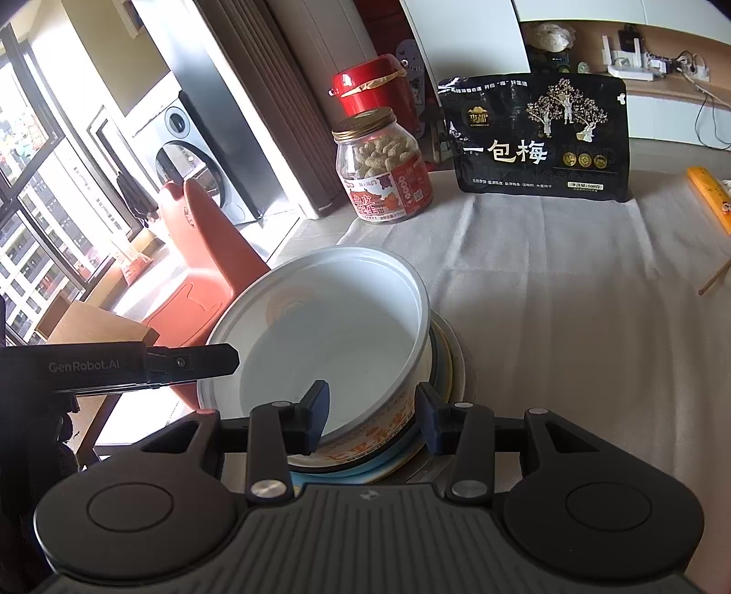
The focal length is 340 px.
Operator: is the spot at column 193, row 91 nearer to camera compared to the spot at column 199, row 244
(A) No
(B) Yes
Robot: A
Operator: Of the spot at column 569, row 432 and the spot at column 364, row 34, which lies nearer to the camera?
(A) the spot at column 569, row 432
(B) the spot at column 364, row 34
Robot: A
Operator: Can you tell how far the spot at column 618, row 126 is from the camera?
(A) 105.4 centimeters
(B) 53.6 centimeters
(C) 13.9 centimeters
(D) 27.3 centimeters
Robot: D
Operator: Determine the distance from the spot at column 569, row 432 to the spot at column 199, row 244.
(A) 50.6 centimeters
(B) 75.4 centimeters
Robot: B
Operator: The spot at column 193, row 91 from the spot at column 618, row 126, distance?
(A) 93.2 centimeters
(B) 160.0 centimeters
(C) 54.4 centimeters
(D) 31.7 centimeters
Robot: B
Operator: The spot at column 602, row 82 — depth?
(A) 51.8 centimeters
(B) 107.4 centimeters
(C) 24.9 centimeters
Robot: C
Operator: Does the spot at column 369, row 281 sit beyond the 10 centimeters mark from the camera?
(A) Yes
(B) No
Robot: A
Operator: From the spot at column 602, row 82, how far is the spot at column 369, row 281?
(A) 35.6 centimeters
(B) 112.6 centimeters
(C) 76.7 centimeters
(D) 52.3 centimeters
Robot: A
